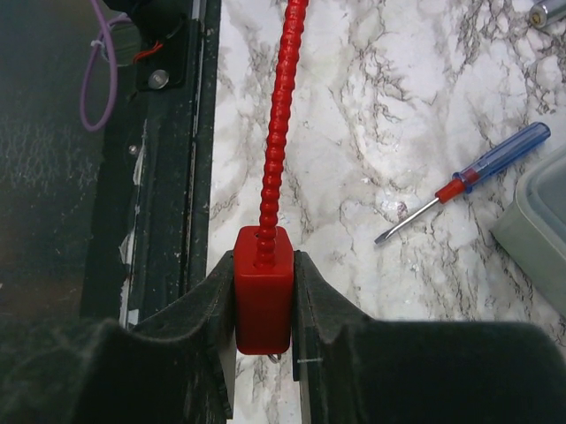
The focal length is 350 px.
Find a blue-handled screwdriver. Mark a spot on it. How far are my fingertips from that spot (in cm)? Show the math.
Where the fingertips would meet: at (272, 260), depth ~ 14.9 cm
Blue-handled screwdriver: at (531, 136), depth ~ 32.0 cm
Ahead = object depth - fingertip depth = 32.0 - 14.9 = 17.1 cm
Right of the fingertips ~ 23.6 cm
Down from the fingertips ~ -9.3 cm
Distance = sqrt(ahead**2 + right**2 + down**2) = sqrt(17.1**2 + 23.6**2 + (-9.3)**2) = 30.6 cm
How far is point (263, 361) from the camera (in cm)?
33.8
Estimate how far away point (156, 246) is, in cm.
40.0
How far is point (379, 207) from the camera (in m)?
0.353
